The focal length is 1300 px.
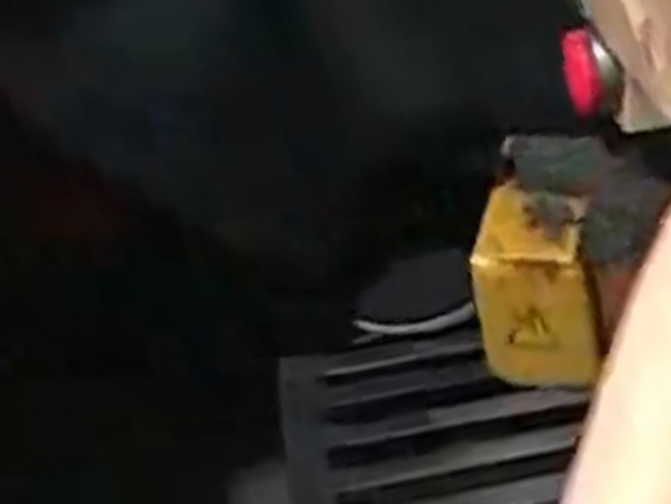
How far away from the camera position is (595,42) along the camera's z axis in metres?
0.98

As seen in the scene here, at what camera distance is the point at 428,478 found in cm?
115.9

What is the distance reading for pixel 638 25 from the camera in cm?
81.2

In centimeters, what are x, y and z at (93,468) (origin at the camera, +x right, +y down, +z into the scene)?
(-20.5, 18.6, 115.6)

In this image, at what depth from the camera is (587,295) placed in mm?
1177

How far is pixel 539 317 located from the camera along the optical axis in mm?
1184

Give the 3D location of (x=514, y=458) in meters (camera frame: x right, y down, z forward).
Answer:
(0.162, 0.188, 1.174)

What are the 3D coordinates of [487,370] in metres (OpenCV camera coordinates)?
(0.146, 0.114, 1.246)

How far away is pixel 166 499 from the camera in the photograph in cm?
117.5

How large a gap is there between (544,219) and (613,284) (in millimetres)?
89

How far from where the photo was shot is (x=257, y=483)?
118.9 cm

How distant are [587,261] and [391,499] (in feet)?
0.91

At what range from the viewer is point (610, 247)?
1.18m

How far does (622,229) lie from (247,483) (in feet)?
1.35

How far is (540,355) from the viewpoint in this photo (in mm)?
1204

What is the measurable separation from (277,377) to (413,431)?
13.4cm
